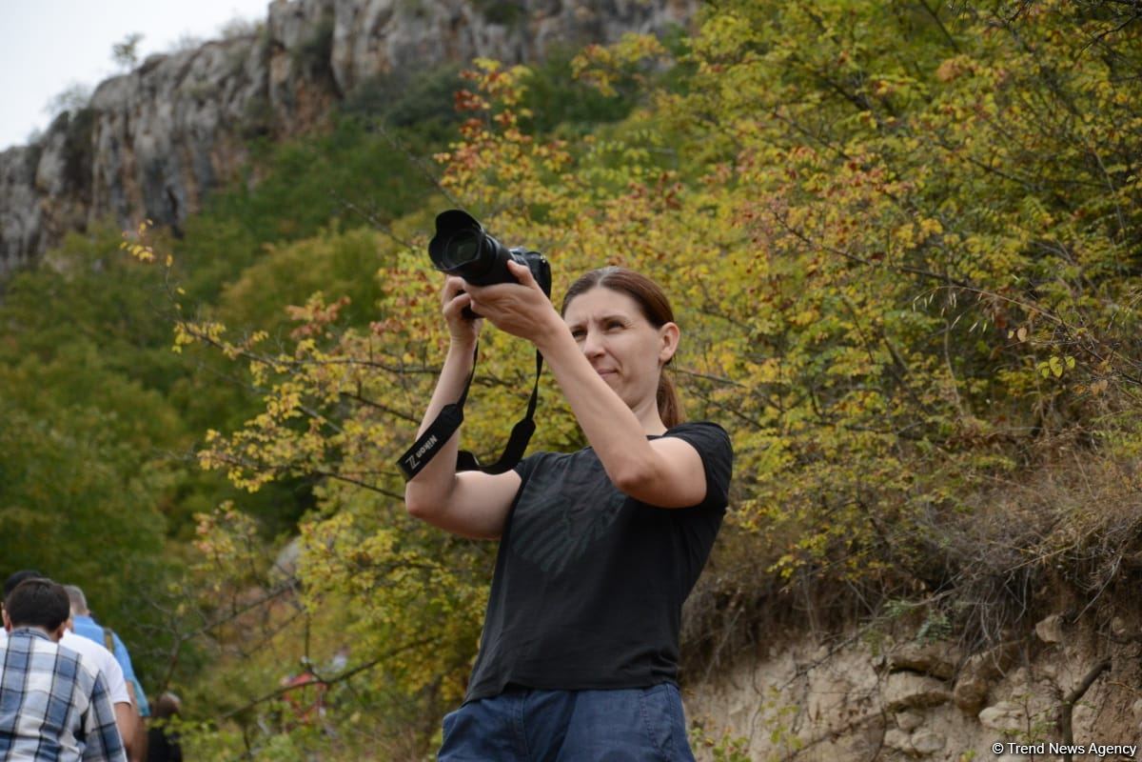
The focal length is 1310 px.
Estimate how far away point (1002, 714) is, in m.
5.949
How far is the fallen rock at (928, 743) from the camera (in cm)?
640.6
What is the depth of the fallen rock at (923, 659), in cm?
650.0
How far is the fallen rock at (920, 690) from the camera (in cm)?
652.7
